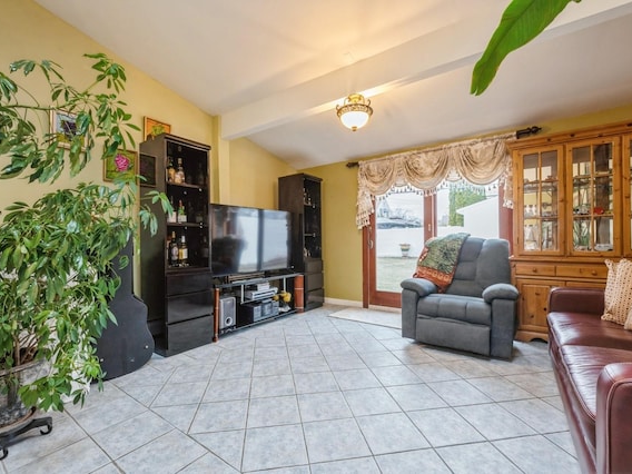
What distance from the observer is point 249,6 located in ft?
7.36

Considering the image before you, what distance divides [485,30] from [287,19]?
4.68 feet

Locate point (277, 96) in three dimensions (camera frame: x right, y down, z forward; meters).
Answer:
(-0.41, -1.50, 3.23)

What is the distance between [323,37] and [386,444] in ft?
9.36

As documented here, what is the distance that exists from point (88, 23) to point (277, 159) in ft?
8.62

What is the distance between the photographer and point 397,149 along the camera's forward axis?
13.5 feet

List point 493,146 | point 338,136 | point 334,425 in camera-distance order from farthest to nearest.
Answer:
point 338,136 → point 493,146 → point 334,425

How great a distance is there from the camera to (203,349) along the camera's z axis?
289 centimetres

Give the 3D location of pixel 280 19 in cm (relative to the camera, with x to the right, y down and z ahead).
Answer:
(-27, -167, 233)

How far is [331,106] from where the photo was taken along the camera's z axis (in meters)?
2.98

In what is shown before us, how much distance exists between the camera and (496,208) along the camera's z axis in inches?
139

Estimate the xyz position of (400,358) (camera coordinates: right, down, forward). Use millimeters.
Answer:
(716, 1040, 2609)

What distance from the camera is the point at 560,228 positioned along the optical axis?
285 centimetres

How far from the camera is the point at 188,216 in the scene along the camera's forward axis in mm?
3234

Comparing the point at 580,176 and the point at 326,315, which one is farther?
the point at 326,315

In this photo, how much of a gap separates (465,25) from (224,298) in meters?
3.21

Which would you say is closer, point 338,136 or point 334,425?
point 334,425

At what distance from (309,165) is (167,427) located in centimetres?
394

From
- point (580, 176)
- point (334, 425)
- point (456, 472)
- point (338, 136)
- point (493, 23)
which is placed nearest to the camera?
point (456, 472)

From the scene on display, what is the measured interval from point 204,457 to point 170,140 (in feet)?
8.44

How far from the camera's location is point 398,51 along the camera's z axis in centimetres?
248

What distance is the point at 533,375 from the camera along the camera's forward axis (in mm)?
2270

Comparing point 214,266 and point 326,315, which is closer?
point 214,266
